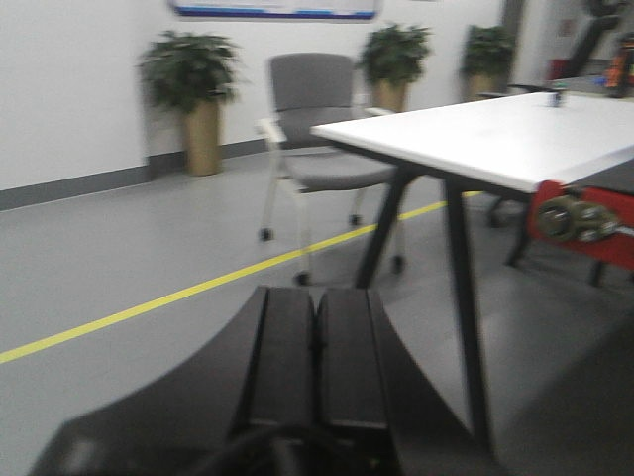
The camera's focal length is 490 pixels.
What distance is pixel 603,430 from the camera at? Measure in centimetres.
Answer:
131.2 centimetres.
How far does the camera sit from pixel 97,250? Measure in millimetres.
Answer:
2227 millimetres.
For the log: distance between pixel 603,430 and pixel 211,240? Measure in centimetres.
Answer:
166.8 centimetres.
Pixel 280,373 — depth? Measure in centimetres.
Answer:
8.9 centimetres.
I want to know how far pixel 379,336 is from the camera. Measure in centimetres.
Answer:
10.0 centimetres.
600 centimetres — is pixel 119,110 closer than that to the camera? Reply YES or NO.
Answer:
YES.
